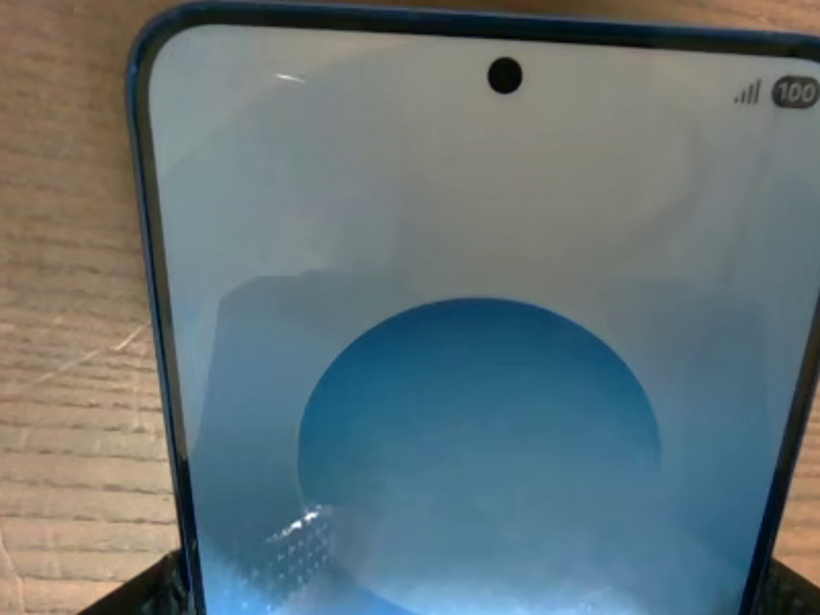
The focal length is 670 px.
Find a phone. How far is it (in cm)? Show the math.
Position in the image: (502, 215)
Endpoints: (160, 368), (816, 368)
Apparent size = 816 − 160 = 656 px
Physical size ≈ 7.6 cm
Depth = focal length × physical size ÷ apparent size = 670 × 7.6 ÷ 656 = 7.8 cm
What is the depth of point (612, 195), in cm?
7.0
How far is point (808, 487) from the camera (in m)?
0.176
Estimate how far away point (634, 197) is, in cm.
7.0
